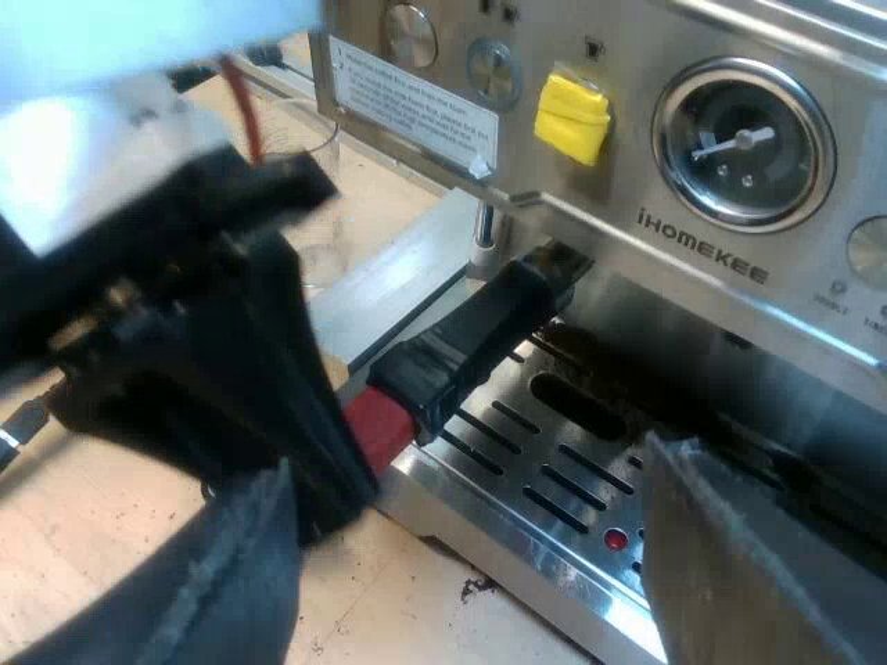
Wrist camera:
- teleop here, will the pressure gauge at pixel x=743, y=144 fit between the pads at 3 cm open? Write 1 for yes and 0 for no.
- 0
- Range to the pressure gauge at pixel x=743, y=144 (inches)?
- ~8.3 in.
